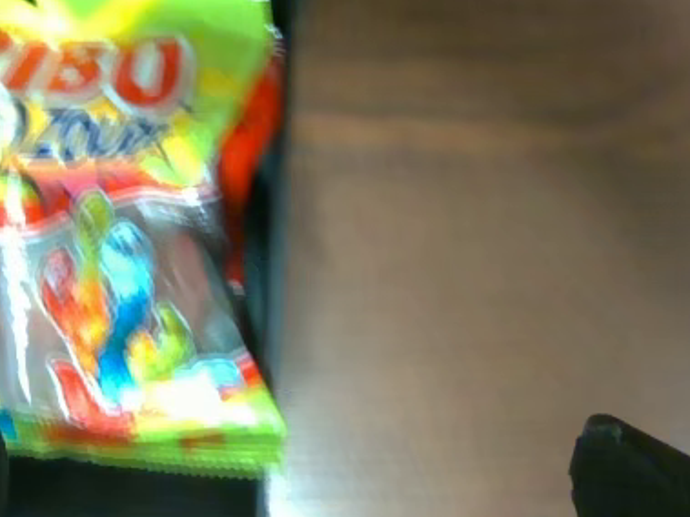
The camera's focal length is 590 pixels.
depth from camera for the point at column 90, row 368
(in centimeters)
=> 16.5
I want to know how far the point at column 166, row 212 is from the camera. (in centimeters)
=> 18.0
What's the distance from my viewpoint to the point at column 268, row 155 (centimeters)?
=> 25.8
